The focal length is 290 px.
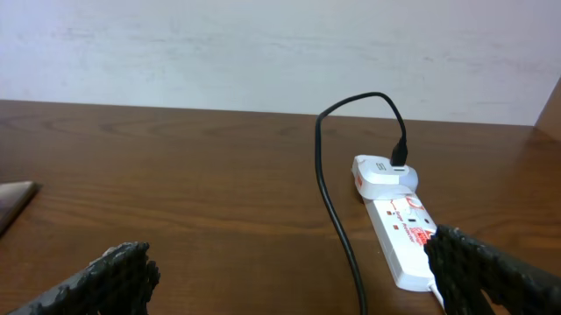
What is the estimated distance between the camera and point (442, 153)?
1.638 ft

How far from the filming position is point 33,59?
0.574m

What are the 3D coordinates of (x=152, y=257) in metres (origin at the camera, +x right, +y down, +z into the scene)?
(-0.127, 0.103, 0.288)

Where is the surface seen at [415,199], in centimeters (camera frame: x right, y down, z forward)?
(17.0, 5.3, 35.1)

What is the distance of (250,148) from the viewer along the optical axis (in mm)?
485

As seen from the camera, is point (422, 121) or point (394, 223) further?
point (422, 121)

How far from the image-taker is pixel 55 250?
0.949 ft

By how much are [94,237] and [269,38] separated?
0.433 meters

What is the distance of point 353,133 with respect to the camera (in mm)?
554

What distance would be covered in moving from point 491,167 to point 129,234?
1.786 feet

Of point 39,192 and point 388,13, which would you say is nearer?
point 39,192

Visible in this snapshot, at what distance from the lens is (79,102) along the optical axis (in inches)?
24.32

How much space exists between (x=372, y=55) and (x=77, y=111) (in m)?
0.607

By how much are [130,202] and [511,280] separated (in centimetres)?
38.0

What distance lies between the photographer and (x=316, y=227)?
336 mm

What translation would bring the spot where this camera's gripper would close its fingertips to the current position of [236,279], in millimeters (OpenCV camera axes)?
(-40, 83, 177)

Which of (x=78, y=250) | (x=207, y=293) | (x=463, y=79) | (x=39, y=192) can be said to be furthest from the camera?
(x=463, y=79)

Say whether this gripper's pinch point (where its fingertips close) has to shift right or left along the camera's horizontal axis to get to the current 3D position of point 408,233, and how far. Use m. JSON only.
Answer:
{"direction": "right", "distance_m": 0.138}

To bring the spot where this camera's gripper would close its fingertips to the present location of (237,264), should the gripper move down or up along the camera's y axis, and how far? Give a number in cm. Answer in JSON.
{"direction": "down", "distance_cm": 7.5}

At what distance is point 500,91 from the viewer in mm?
579

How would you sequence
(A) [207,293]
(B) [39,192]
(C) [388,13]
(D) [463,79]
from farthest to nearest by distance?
(D) [463,79]
(C) [388,13]
(B) [39,192]
(A) [207,293]

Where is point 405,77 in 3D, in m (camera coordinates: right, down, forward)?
(0.257, -0.159, 0.570)

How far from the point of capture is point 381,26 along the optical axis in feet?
1.724

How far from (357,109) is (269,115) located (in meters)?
0.191

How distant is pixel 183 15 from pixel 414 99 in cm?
48.7

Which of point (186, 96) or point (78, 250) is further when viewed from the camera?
point (186, 96)

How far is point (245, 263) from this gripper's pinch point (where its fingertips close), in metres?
0.209
